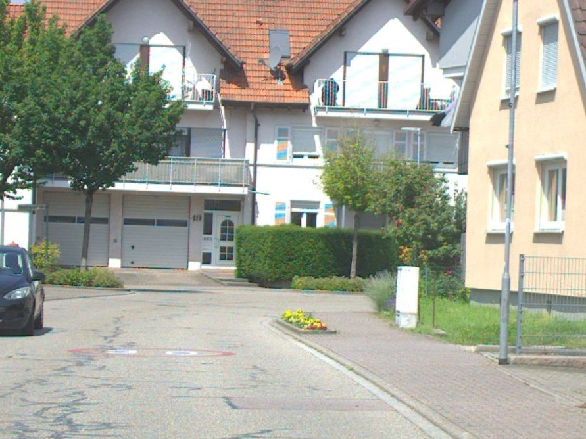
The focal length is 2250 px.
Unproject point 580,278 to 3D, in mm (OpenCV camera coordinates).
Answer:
(5500, 1117, 43243)

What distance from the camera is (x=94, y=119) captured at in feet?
209

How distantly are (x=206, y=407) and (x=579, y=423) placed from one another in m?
3.65

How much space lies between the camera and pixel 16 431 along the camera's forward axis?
59.3 ft

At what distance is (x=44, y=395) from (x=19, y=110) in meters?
44.5

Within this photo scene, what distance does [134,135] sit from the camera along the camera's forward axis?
64.0 metres

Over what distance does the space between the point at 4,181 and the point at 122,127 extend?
5.07 meters

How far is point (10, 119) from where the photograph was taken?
65477 mm

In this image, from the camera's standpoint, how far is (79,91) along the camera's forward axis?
6370 cm

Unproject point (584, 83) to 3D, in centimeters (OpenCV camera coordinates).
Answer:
(560, -260, 4349)

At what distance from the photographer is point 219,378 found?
25.6 meters

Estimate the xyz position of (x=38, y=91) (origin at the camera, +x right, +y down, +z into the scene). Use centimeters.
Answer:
(-750, -375, 6639)

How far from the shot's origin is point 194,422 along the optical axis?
19.2m

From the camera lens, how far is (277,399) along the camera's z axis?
21755 millimetres

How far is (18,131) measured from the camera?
65.6 m
